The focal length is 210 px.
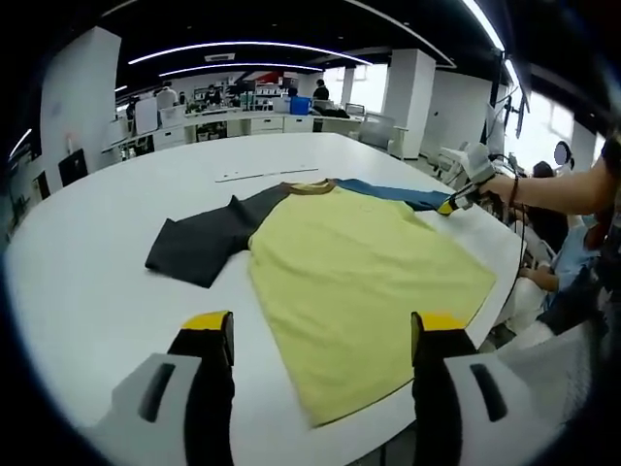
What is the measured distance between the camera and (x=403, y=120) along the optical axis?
3.618 metres

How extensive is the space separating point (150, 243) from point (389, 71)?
507.6cm

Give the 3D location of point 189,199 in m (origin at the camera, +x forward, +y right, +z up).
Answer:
(0.399, -0.298, 0.070)

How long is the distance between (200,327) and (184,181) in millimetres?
546

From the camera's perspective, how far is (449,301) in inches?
9.13

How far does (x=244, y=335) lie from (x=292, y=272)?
101mm

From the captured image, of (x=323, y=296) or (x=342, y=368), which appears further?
(x=323, y=296)

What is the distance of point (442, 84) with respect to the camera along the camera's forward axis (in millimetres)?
3185

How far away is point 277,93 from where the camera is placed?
14.458ft

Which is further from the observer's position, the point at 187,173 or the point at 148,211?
the point at 187,173

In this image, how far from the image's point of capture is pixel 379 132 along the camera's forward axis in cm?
262.6

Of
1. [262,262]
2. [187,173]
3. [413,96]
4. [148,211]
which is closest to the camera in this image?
[262,262]

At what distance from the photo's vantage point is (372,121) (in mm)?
2656

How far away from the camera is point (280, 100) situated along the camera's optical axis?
2413mm

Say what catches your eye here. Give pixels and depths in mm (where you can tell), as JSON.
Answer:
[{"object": "charcoal sleeve", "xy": [199, 243], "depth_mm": 272}, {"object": "wide white round worktop", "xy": [87, 282]}, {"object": "tan collar", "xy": [309, 185], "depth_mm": 468}, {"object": "thin pale strip", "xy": [267, 175], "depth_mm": 532}]

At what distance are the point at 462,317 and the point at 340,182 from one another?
0.403m

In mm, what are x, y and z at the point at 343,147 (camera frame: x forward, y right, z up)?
(879, 109, 377)

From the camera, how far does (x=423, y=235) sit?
0.353 meters
